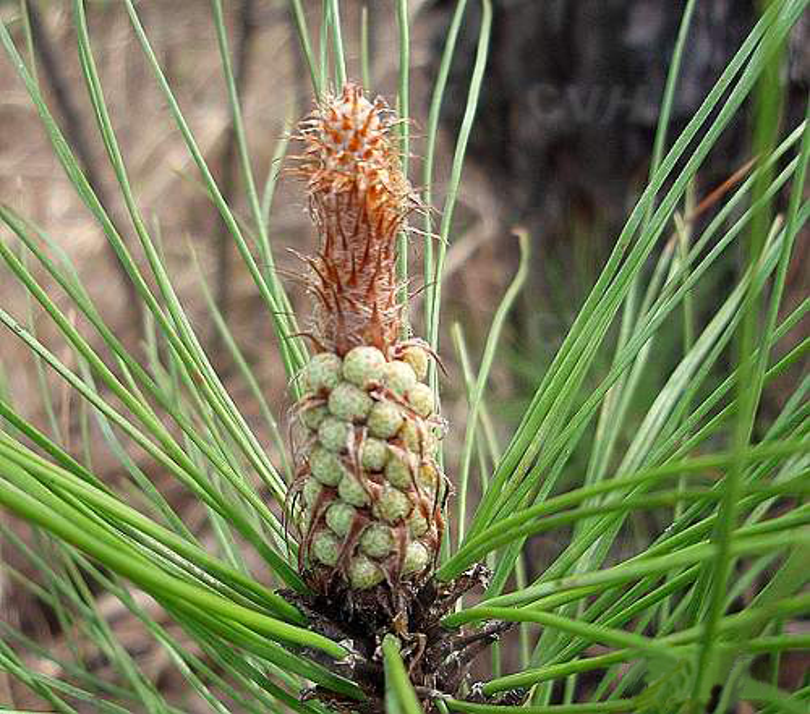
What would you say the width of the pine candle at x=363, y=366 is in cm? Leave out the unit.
1.4
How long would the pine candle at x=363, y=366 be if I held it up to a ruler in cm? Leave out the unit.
5.6
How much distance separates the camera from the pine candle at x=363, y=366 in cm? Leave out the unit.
18.3
